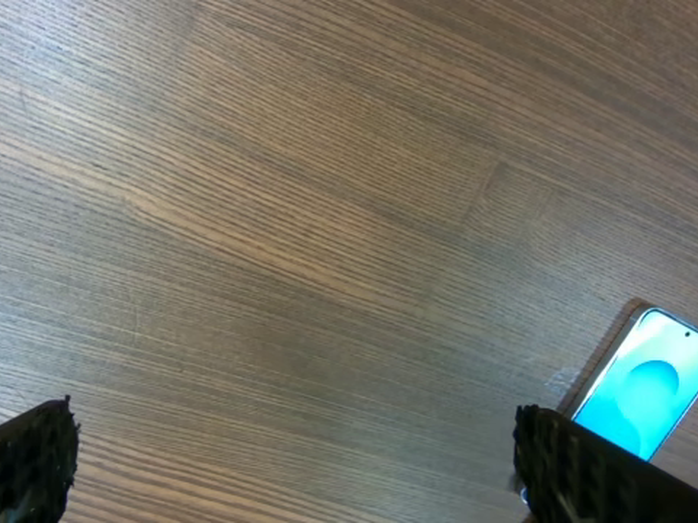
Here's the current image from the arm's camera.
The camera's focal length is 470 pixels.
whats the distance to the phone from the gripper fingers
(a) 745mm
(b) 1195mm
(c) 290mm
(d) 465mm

(c)

